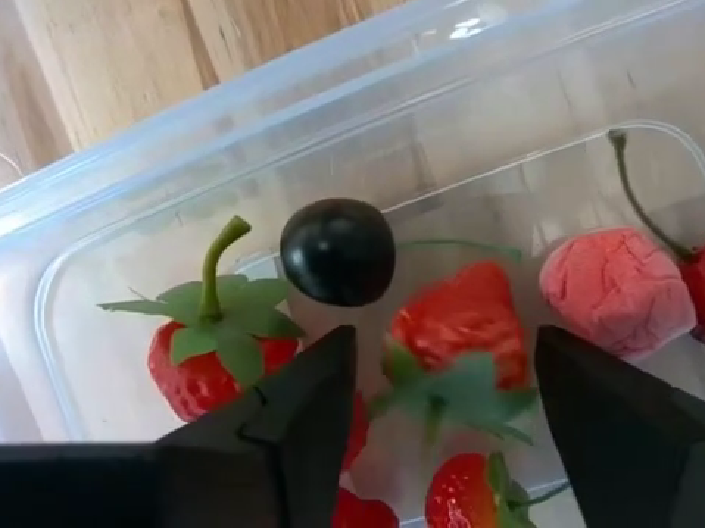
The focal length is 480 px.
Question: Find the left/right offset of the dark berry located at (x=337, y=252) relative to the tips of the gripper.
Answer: left by 2.5cm

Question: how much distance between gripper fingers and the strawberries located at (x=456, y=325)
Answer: approx. 1.3cm

